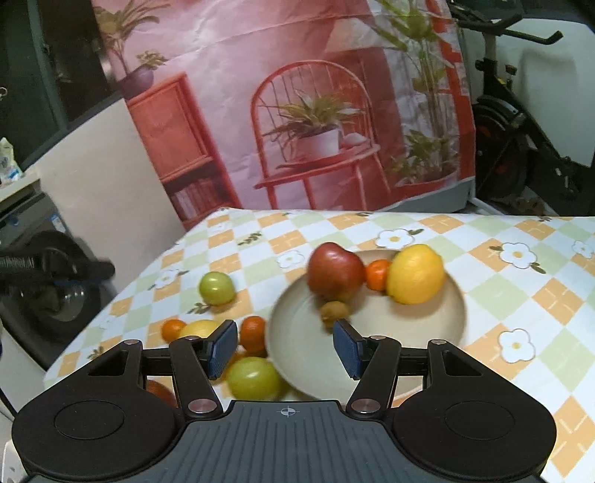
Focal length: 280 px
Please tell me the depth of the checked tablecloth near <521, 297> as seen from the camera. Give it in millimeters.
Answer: Depth: 213 millimeters.
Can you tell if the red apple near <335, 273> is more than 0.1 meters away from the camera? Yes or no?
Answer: yes
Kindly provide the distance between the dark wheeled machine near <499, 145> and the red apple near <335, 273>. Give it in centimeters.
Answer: Straight line: 116 centimeters.
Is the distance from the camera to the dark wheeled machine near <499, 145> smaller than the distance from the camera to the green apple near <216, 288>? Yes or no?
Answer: no
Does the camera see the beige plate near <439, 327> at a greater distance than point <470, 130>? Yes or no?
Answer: no
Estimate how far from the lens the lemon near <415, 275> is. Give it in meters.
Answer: I'd say 0.24 meters.
